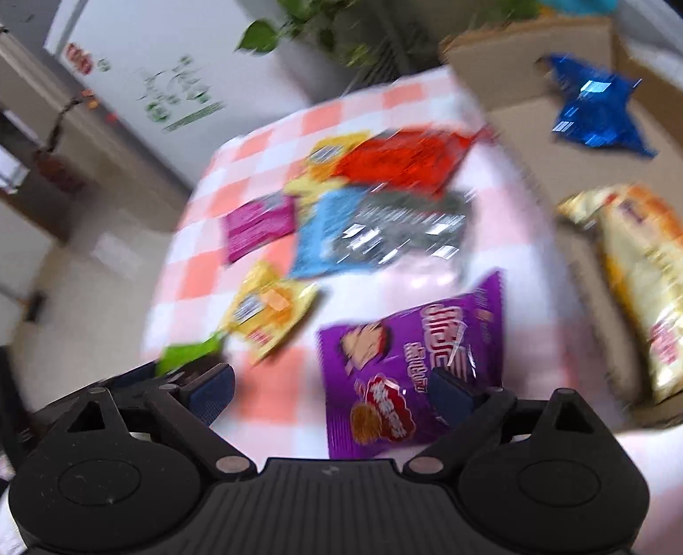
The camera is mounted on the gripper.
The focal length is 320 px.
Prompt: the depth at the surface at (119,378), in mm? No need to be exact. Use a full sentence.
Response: The camera is separated from the surface at (119,378) by 231 millimeters.

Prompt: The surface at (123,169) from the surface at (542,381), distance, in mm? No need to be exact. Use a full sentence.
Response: The vector from the surface at (123,169) to the surface at (542,381) has a length of 929 millimeters.

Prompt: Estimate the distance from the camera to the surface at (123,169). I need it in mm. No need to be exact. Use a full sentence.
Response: From the viewpoint of this photo, the surface at (123,169) is 686 millimeters away.

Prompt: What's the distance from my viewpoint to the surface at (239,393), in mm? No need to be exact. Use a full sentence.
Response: The depth of the surface at (239,393) is 227 millimeters.

